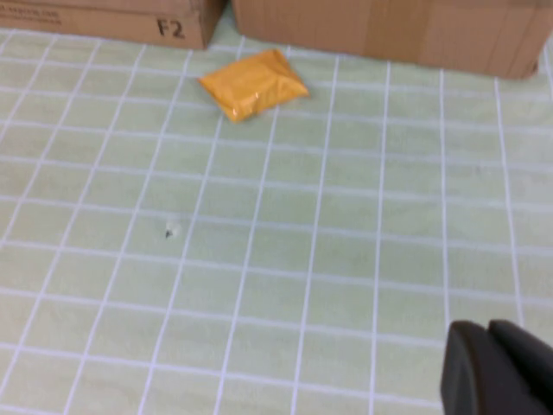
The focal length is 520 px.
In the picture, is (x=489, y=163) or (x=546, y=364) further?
(x=489, y=163)

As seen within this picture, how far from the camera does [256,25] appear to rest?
0.48 meters

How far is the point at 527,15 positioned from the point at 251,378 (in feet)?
1.12

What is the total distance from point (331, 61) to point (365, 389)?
292 millimetres

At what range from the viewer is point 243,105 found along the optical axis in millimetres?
433

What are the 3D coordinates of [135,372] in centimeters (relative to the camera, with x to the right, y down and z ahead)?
(-9.0, 9.9, 34.1)

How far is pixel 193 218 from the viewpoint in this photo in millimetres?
399

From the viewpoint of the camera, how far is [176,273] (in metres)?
0.38

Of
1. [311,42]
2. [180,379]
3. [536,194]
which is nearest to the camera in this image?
[180,379]

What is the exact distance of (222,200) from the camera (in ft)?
1.34

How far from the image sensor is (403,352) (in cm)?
34.4

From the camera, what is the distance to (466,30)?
0.43 metres

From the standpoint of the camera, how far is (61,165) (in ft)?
1.40

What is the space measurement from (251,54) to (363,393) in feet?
1.03

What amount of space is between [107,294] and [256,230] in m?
0.12

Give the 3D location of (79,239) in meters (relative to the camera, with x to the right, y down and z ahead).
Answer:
(-0.145, 0.015, 0.392)

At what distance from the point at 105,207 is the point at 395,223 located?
0.726 ft

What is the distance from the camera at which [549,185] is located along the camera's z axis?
0.41 metres

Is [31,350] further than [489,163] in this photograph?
No

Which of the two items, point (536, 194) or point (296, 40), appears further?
point (296, 40)

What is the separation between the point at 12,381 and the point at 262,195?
0.695ft

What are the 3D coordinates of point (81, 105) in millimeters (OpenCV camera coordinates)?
(-167, -98, 457)

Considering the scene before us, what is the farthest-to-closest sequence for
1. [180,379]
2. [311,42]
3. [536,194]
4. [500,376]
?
[311,42]
[536,194]
[180,379]
[500,376]
